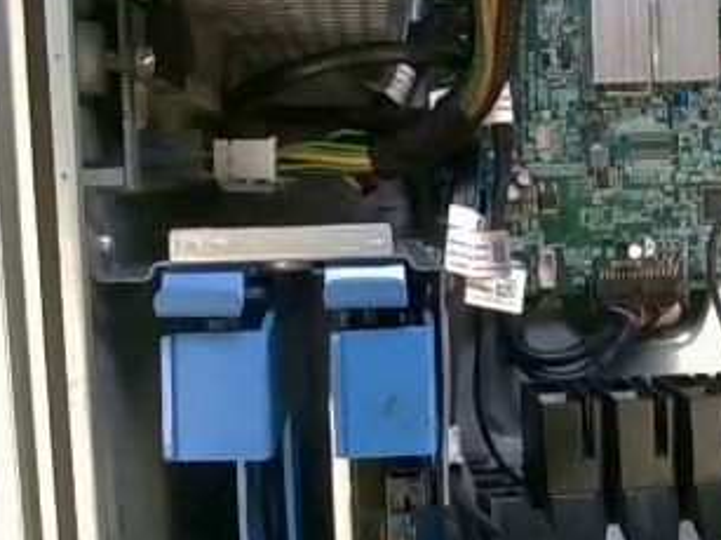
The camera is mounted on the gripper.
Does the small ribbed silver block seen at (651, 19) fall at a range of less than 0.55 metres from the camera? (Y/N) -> Y
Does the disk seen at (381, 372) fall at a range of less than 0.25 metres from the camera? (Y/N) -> Y
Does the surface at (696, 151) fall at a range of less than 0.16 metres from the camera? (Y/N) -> N
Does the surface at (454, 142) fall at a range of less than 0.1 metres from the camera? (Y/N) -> N
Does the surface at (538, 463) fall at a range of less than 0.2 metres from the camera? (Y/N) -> N
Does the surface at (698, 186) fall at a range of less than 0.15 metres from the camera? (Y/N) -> N
